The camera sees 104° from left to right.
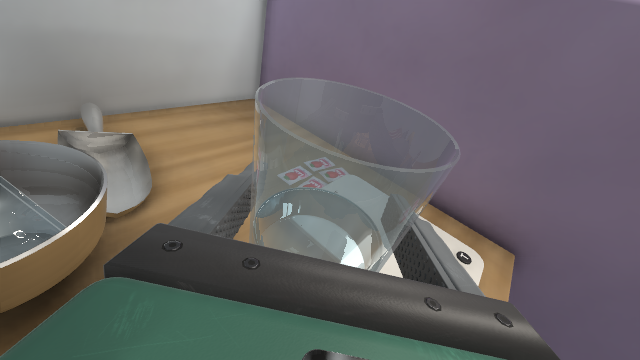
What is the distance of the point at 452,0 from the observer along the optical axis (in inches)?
12.72

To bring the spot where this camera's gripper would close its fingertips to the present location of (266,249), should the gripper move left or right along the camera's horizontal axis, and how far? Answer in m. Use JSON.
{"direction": "left", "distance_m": 0.020}

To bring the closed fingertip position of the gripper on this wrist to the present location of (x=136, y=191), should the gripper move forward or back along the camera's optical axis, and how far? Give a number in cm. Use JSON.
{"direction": "forward", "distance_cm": 10.6}

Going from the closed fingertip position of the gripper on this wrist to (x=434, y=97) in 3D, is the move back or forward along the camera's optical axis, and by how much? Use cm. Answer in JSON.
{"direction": "forward", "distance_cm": 18.8}

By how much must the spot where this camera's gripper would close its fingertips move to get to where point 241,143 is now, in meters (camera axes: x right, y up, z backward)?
(-0.142, 0.073, -0.253)

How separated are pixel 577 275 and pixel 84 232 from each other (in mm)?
541

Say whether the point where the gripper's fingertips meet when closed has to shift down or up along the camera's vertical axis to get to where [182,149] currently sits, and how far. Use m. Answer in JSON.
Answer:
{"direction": "up", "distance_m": 0.056}

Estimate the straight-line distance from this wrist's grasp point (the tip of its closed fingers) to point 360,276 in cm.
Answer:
11.5

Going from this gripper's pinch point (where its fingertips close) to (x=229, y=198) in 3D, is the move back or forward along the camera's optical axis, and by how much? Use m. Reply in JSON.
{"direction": "back", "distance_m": 0.069}

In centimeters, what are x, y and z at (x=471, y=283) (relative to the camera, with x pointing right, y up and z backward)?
(6.1, -4.2, -10.1)

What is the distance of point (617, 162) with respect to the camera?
278mm

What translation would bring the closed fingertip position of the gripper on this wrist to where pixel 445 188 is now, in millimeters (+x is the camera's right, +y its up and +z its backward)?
(199, -4, -221)

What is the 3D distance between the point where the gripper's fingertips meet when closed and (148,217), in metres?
0.212

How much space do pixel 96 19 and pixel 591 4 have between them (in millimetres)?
597

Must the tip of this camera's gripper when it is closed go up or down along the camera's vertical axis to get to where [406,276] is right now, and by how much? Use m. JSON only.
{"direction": "down", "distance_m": 0.040}

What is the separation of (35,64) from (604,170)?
71.5 cm

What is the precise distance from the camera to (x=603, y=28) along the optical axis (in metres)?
0.254

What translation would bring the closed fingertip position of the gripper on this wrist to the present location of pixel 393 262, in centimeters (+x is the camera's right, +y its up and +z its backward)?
(7.7, -8.2, -9.2)

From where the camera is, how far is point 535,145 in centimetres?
31.8

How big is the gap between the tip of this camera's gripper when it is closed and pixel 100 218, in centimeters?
17.7
